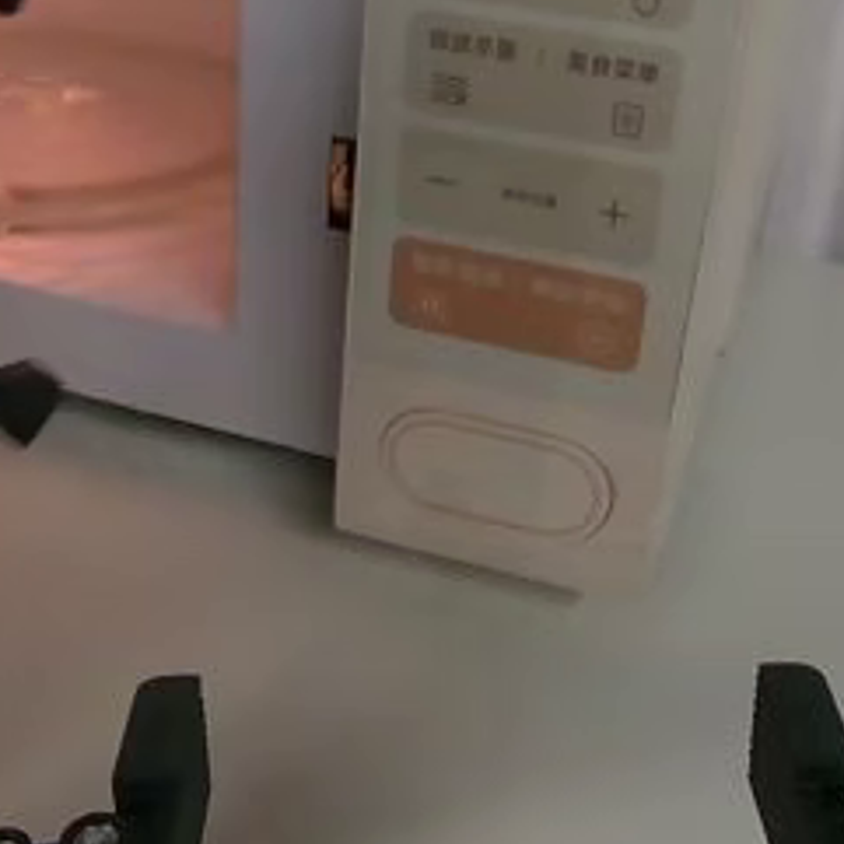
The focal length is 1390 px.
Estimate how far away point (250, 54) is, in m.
0.310
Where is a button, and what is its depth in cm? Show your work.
Pixel: (499, 471)
Endpoints: (385, 447), (612, 504)
Size in pixels = sqrt((612 - 385)^2 + (504 - 447)^2) = 234 px
Actual size ≈ 5.7 cm
Depth = focal length * actual size / size in pixels = 1390 * 5.7 / 234 = 33.9 cm
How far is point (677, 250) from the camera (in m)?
0.295
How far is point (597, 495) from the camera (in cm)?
32.6
